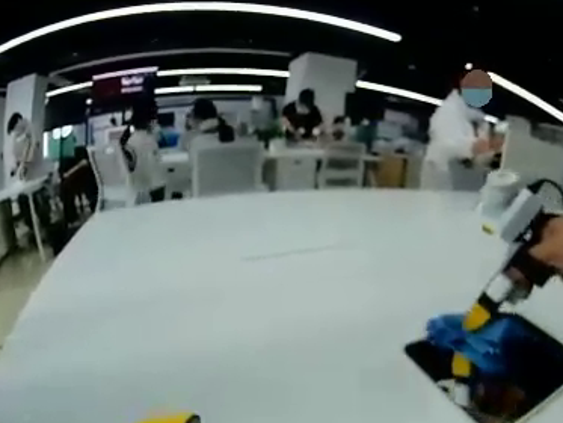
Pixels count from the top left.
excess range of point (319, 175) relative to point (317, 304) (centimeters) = 291.4
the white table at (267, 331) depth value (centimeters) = 39.7
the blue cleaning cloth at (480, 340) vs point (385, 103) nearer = blue cleaning cloth at (480, 340)
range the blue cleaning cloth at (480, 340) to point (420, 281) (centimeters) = 22.0
